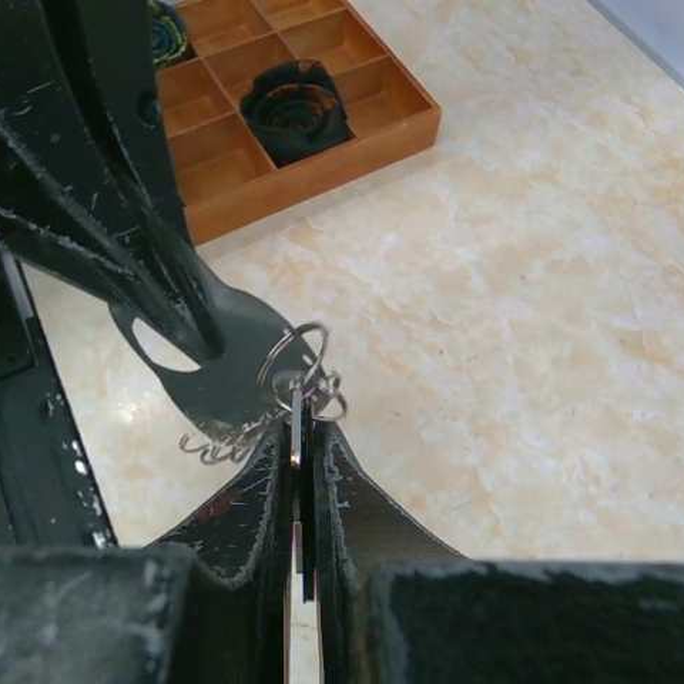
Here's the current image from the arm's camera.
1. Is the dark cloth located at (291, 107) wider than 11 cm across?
No
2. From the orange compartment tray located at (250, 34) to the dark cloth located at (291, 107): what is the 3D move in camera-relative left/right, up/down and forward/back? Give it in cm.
Right: 5.0 cm; down: 11.5 cm; back: 9.2 cm
